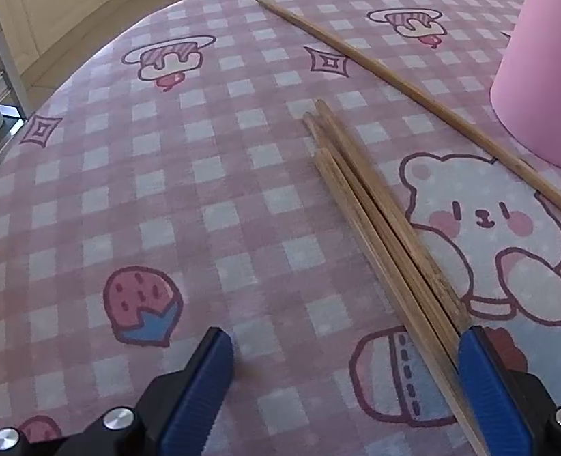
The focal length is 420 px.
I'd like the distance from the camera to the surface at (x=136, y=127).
183 mm.
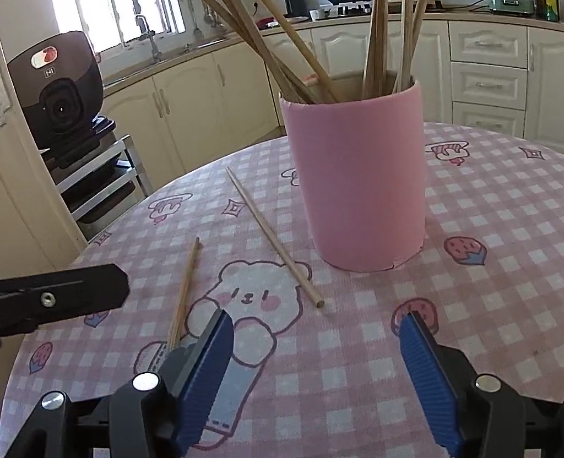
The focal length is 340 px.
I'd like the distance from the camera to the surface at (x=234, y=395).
160 mm.
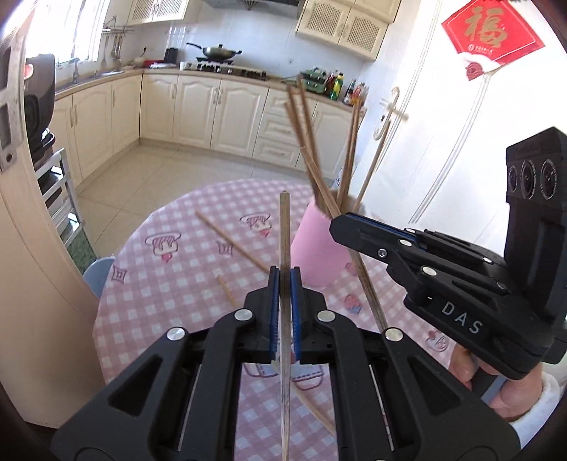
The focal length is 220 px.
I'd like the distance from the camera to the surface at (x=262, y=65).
1783 mm.
